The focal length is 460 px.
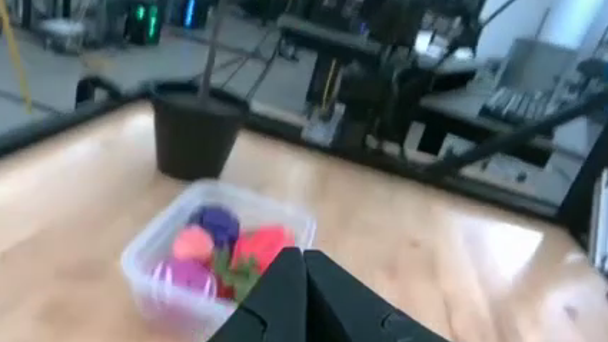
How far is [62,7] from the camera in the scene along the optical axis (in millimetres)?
4203

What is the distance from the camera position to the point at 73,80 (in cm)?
343.4

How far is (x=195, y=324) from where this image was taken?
308 millimetres

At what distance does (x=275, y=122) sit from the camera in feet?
2.715

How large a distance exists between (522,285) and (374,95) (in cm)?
35.2

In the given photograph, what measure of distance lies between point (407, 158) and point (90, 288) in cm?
61.5

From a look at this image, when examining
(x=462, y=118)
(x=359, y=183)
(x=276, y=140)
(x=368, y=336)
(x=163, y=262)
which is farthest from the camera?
(x=462, y=118)

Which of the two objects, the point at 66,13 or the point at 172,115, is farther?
the point at 66,13

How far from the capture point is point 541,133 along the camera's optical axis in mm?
758

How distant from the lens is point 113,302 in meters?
0.336

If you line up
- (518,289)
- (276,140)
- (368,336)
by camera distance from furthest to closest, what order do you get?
(276,140)
(518,289)
(368,336)

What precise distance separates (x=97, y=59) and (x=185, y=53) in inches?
42.56

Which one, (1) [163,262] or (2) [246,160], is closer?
(1) [163,262]

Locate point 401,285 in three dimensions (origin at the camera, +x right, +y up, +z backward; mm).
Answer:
(97, -116, -471)

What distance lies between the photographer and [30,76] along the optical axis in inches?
129.44

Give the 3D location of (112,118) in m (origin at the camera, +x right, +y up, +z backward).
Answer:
(-0.288, 0.079, -0.676)

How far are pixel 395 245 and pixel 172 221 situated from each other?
28.0cm

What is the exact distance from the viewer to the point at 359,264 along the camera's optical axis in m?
0.487

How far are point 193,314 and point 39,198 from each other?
0.239 metres

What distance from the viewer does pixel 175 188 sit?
0.531m

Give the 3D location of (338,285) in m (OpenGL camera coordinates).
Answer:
(0.006, -0.021, -0.084)

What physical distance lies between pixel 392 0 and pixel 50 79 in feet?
11.375

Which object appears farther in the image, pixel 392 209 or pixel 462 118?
pixel 462 118
